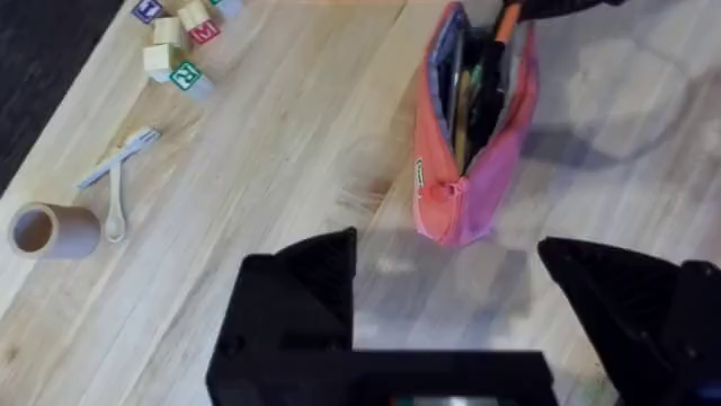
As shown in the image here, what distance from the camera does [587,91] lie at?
0.425m

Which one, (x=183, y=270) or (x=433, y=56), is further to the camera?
(x=183, y=270)

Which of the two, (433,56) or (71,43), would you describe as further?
(71,43)

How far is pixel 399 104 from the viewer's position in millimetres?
449

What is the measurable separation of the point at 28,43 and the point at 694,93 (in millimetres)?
2072

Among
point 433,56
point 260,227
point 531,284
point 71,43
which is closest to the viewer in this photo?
point 433,56

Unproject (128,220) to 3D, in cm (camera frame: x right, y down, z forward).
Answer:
(-26.4, 1.5, 47.6)

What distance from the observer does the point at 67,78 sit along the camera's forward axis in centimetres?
156.1

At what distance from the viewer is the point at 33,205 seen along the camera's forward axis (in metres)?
0.429

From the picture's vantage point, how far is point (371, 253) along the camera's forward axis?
43.4 cm

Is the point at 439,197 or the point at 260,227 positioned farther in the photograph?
the point at 260,227

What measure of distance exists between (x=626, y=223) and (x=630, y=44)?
0.186 m

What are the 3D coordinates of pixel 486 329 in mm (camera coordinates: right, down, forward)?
(129, 122, 412)

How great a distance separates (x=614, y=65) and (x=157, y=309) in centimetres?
55.5

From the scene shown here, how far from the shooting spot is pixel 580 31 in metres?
0.433

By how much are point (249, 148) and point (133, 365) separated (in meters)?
0.273

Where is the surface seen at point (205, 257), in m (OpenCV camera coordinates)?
(-0.169, 0.056, 0.459)

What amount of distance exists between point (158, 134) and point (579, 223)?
1.538ft

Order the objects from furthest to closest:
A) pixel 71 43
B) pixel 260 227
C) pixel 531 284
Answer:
pixel 71 43 > pixel 260 227 > pixel 531 284

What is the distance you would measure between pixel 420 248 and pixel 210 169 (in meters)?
0.254

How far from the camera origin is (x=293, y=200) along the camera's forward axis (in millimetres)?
453

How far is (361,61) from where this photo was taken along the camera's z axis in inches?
18.13

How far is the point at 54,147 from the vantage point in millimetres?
501
